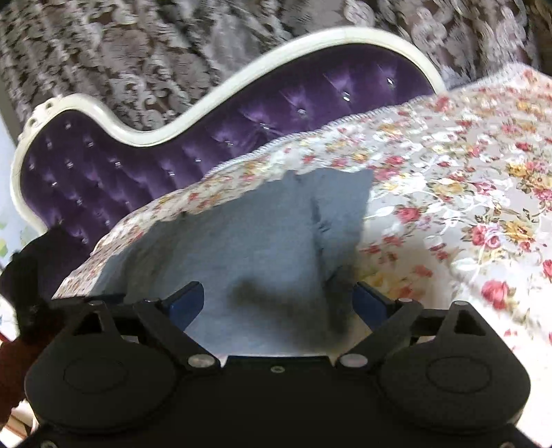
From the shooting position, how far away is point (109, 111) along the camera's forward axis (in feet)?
1.944

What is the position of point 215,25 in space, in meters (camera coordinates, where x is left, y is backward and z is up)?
(0.130, -0.419, 0.425)

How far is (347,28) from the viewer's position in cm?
39.2

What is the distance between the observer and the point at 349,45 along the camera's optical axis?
1.321 ft

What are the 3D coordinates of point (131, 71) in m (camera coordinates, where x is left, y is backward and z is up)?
(0.377, -0.502, 0.396)

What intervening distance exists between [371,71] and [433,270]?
42.8 cm

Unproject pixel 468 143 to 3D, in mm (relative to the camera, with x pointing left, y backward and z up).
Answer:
(-222, -225, 94)

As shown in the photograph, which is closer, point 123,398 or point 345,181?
point 123,398

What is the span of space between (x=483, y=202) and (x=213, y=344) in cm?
24.7

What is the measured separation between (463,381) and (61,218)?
3.027 feet

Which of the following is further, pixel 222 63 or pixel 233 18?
pixel 222 63

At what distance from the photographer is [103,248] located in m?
0.594

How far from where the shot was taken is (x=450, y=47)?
35.2 cm

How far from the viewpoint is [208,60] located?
1.548 ft

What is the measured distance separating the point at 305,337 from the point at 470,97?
0.455 metres

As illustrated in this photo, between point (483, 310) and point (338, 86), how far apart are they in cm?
45.8

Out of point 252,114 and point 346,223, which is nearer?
point 346,223

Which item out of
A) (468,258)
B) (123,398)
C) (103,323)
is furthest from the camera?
(468,258)

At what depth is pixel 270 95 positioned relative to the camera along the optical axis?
477mm

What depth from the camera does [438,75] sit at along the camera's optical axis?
1.313 ft

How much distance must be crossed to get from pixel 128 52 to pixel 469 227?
77.0 cm

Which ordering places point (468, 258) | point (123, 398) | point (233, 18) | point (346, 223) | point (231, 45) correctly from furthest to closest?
point (231, 45) → point (233, 18) → point (346, 223) → point (468, 258) → point (123, 398)

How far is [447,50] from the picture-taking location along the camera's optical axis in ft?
1.184
